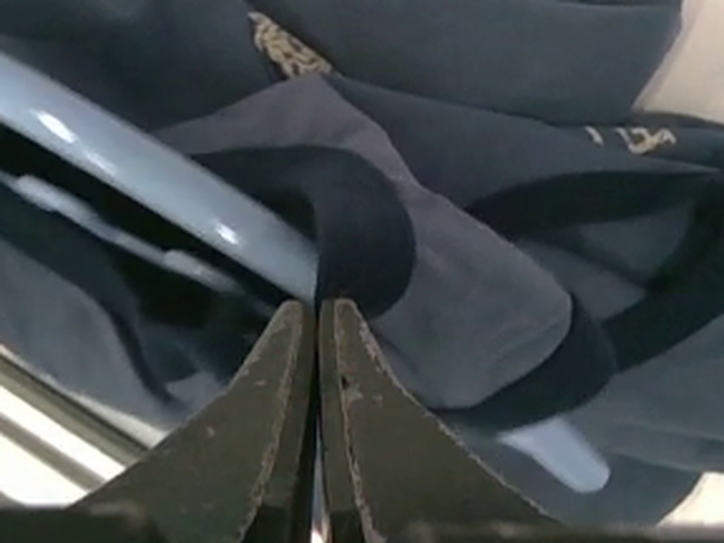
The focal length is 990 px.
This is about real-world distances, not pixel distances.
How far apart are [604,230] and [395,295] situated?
0.485 ft

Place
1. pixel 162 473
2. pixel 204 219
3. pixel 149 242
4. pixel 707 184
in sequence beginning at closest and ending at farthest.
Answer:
1. pixel 162 473
2. pixel 204 219
3. pixel 149 242
4. pixel 707 184

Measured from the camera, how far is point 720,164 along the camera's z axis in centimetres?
33.3

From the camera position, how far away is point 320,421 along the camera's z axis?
4.12 inches

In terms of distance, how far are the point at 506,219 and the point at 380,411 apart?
0.744 feet

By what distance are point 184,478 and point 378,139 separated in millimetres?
193

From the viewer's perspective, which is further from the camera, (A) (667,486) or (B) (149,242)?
(A) (667,486)

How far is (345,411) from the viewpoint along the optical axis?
0.100m

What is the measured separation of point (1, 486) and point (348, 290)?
0.307 metres

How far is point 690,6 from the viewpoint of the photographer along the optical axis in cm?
36.4

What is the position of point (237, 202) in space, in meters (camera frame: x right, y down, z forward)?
(-0.025, -0.014, 0.195)

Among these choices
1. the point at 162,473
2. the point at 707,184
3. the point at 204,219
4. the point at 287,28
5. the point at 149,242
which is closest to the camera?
the point at 162,473

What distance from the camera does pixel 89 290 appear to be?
25.1cm

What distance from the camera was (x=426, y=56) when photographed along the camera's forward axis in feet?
1.062

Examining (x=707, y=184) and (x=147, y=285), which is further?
(x=707, y=184)

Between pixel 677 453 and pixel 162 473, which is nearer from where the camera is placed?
pixel 162 473

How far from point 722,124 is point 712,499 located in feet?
0.453

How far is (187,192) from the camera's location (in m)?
0.192

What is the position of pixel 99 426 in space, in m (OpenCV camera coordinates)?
(-0.112, 0.065, 0.423)

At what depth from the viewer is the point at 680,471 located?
0.363 meters

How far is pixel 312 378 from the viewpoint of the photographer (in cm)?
11.3

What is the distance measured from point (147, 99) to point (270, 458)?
0.815ft

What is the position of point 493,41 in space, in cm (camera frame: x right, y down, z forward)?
(4.3, -7.5, 31.5)
